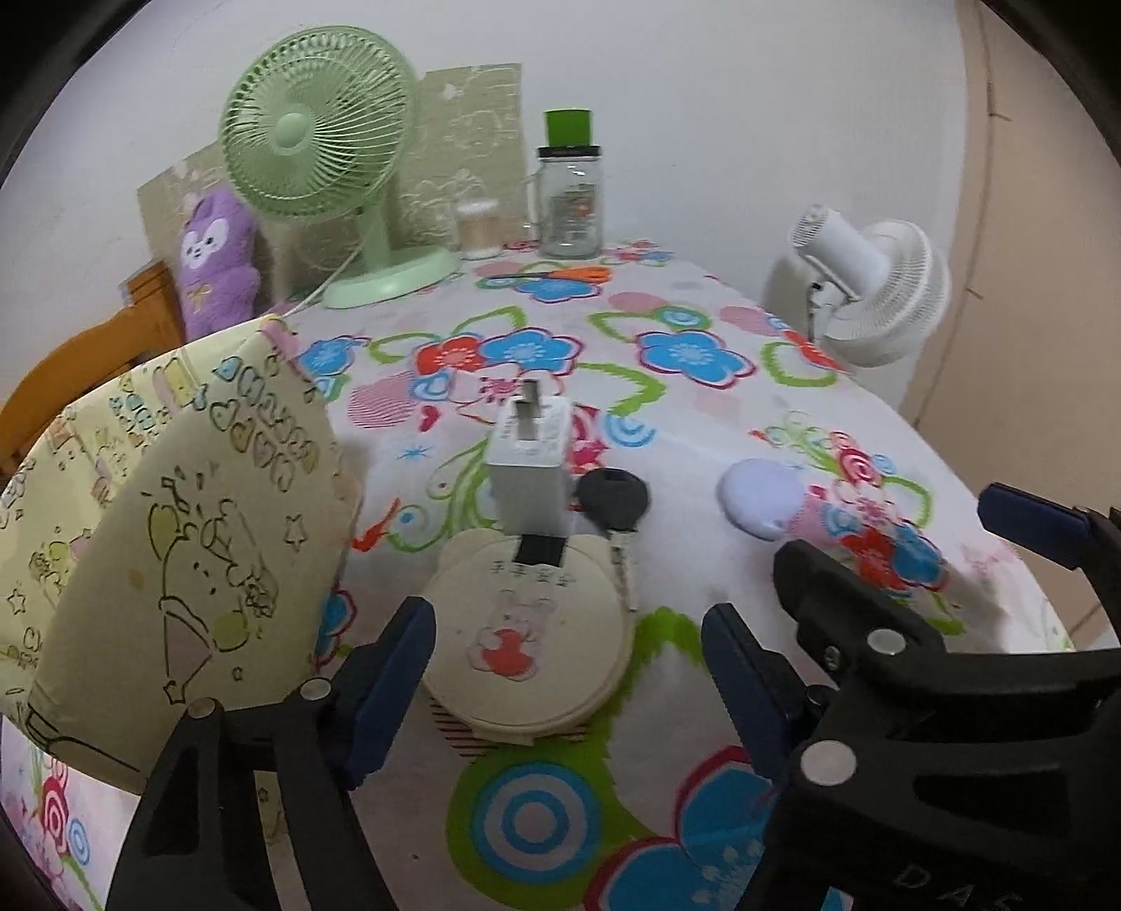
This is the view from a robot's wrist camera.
Q: What's farther from the viewpoint: the cotton swab tub near (x=478, y=228) or the pale lilac oval case near (x=761, y=496)?
A: The cotton swab tub
Q: Jaw opening for the white plug adapter near (x=527, y=467), in cm?
A: 2.7 centimeters
Q: From the image, estimate how long the white plug adapter near (x=527, y=467) really is. I need it in cm.
A: 5.7 centimeters
Q: What's the camera depth reading for the flowered tablecloth near (x=701, y=435), in cm?
A: 21.3 centimeters
Q: closest to cam between the white plug adapter near (x=527, y=467) and the black-headed key near (x=615, y=516)?
A: The white plug adapter
